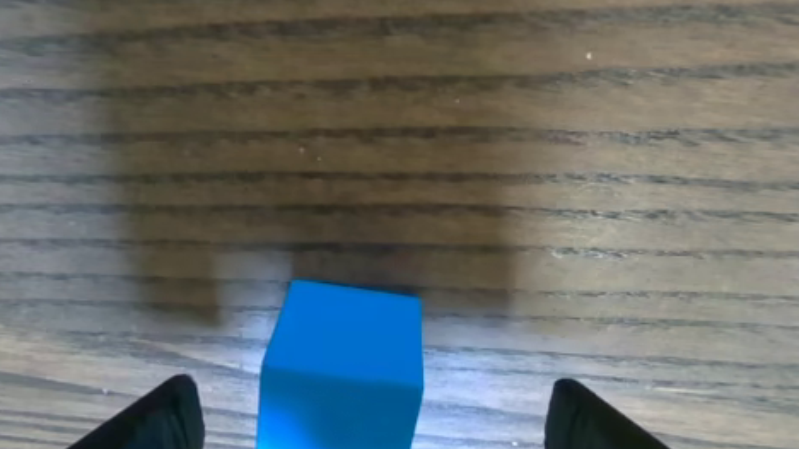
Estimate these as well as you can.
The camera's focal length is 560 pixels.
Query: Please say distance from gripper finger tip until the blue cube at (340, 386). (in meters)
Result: Looks like 0.014 m.
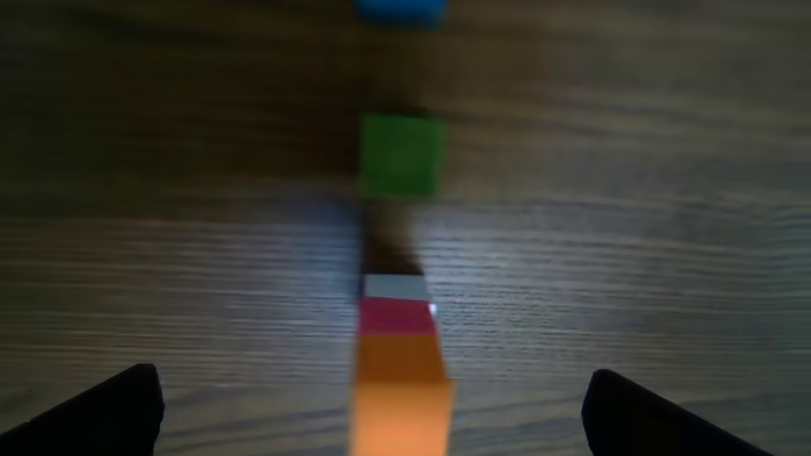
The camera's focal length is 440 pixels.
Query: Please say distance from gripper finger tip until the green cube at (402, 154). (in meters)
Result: Looks like 0.078 m.
